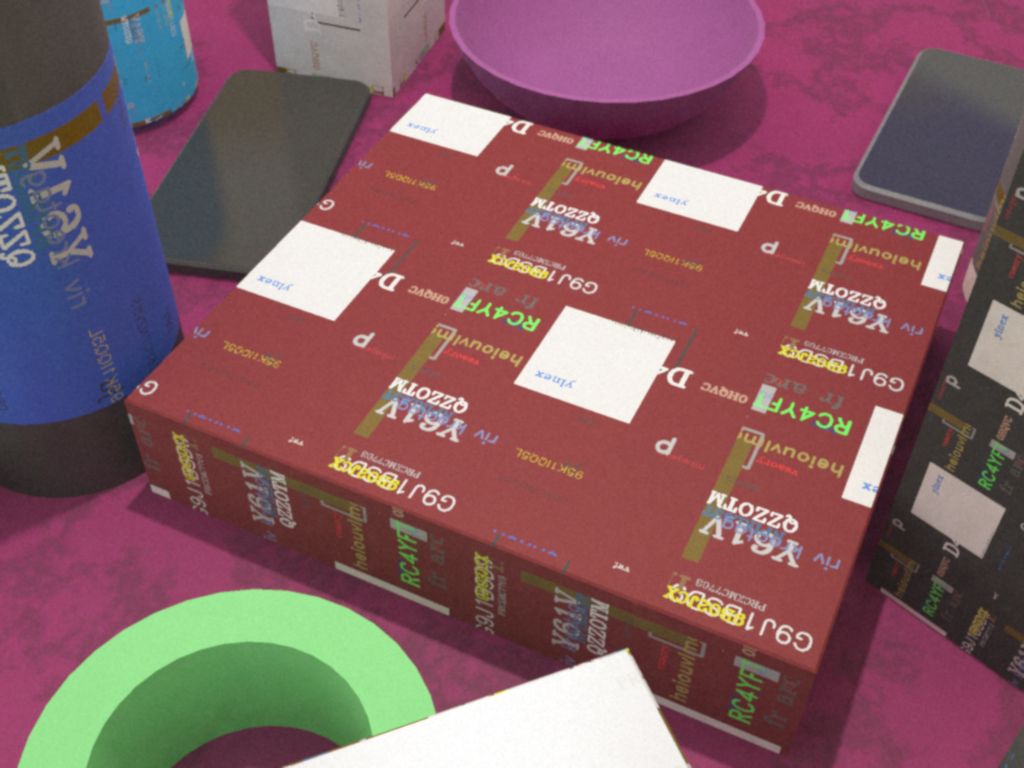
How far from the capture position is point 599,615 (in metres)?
0.370

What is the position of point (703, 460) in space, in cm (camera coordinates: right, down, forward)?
(6.2, 2.5, 39.6)

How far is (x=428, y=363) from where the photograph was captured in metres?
0.426

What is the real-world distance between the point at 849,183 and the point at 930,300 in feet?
0.494

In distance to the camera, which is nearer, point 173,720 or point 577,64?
point 173,720

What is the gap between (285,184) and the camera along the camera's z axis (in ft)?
1.866

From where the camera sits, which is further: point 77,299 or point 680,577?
point 77,299

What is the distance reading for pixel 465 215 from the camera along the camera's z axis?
1.594 feet

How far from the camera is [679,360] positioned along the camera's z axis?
0.428 m

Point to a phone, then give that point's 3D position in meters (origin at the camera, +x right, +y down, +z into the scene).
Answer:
(944,139), at (0.214, -0.121, 0.600)

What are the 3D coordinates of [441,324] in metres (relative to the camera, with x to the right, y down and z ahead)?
(-0.026, -0.022, 0.440)

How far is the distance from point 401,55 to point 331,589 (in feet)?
1.060

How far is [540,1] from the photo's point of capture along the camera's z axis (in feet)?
2.161

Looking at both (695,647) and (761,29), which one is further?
(761,29)

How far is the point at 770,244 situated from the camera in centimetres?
47.5

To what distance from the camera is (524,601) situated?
1.260ft

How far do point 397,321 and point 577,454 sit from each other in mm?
90

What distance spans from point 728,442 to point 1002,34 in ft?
1.366
